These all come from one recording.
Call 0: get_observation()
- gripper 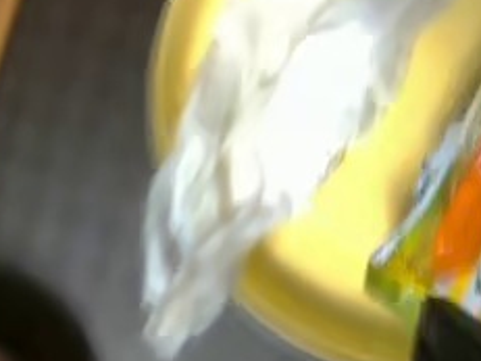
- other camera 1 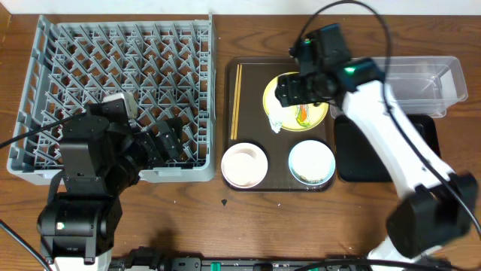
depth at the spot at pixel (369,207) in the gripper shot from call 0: 25.1 cm
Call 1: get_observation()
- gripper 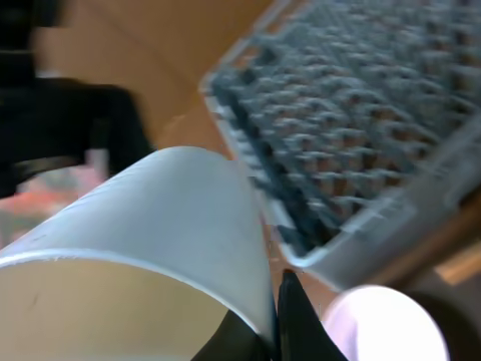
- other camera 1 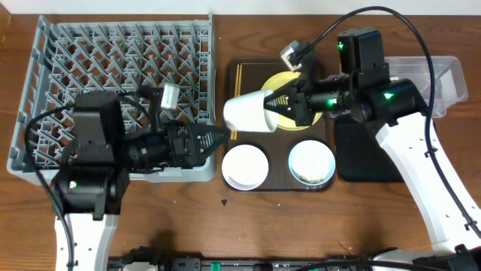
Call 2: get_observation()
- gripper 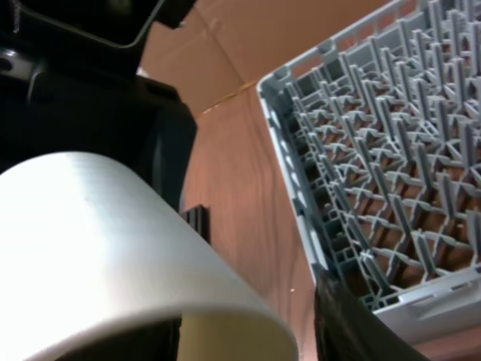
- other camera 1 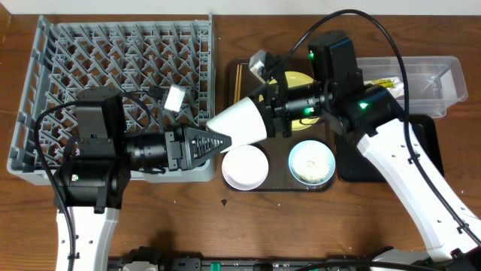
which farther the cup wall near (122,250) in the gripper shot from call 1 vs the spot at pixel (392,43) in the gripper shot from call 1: the spot at pixel (392,43) in the gripper shot from call 1
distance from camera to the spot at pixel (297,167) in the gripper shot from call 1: 51.3 cm
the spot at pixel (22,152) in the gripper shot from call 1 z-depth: 20.0 cm
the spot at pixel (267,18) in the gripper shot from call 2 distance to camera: 74.3 cm
